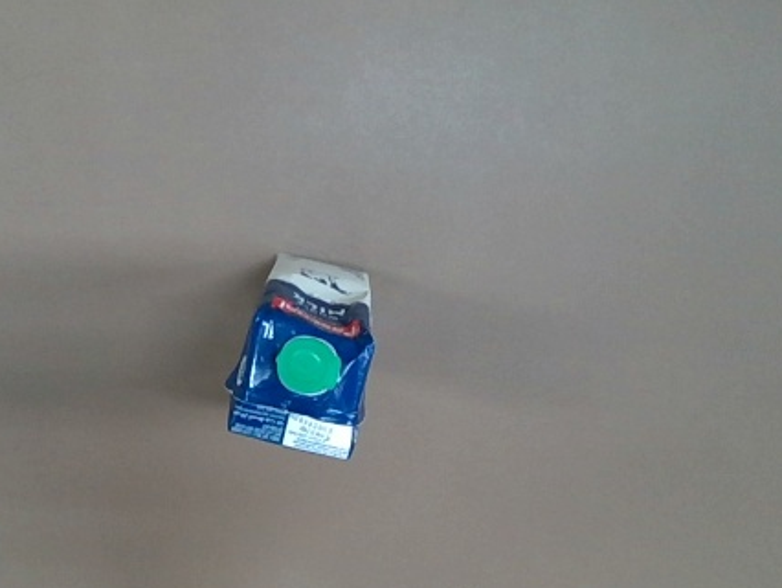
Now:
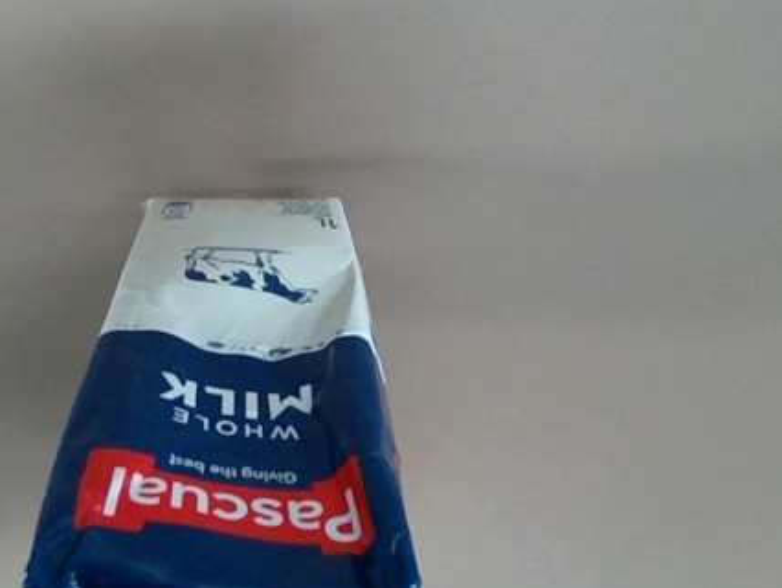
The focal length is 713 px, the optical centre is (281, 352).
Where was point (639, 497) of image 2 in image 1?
[474, 536]
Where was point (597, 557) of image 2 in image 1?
[445, 580]
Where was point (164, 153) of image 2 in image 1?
[231, 267]
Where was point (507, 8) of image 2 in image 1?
[418, 231]
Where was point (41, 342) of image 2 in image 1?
[129, 361]
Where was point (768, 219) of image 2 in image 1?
[547, 366]
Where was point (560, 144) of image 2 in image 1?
[439, 303]
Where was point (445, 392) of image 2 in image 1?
[361, 438]
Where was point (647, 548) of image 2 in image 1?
[478, 578]
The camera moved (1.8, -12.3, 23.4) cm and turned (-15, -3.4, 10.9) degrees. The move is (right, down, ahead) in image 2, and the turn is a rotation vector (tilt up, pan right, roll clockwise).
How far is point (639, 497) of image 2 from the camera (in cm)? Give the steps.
Same point in image 1: (474, 536)
Lens distortion: small
Without the rotation = (474, 536) rotated by (15, 3.4, -10.9) degrees = (528, 305)
Disparity in y = 305 - 497 = -192 px
Pixels from centre = 305 - 352 = -47 px
Depth = (focal length * move down - pixels from centre * move ahead) / disparity = (713 * (-12.3) - (-47) * 23.4) / (-192) = (-8769.9 - (-1099.8)) / (-192) = -7670.1 / (-192) = 39.9 cm
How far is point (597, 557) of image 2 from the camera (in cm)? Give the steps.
Same point in image 1: (445, 580)
Lens distortion: small
Without the rotation = (445, 580) rotated by (15, 3.4, -10.9) degrees = (504, 352)
Disparity in y = 352 - 557 = -205 px
Pixels from centre = 352 - 352 = 0 px
Depth = (focal length * move down - pixels from centre * move ahead) / disparity = (713 * (-12.3) - 0 * 23.4) / (-205) = (-8769.9 - 0) / (-205) = -8769.9 / (-205) = 42.8 cm
